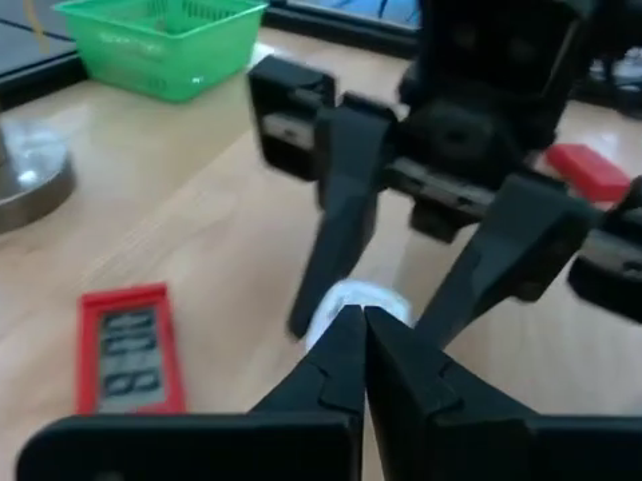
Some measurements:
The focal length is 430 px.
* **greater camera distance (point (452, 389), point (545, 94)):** point (545, 94)
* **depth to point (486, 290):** 0.13 m
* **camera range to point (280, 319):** 0.20 m
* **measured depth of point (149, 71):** 0.33 m
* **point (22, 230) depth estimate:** 0.22 m
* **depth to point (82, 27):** 0.33 m
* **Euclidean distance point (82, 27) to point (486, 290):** 0.35 m
